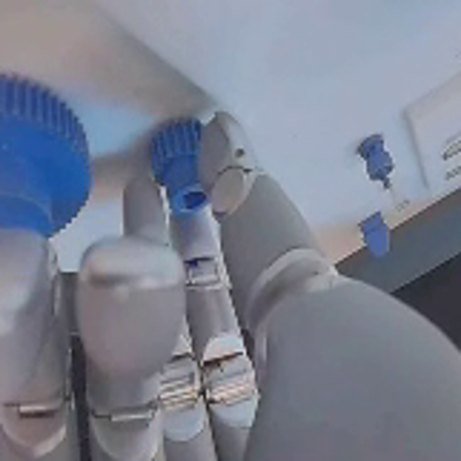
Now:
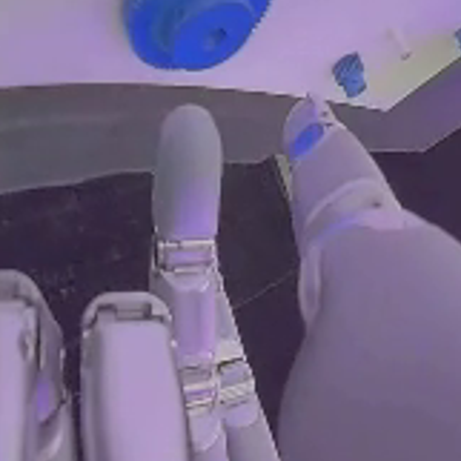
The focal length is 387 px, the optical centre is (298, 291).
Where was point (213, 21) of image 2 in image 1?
out of view
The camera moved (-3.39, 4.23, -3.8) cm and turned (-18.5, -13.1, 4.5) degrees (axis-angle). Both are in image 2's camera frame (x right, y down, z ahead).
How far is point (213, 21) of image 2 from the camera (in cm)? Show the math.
Same point in image 1: out of view, so can't triangulate
Depth ≈ 13.1 cm
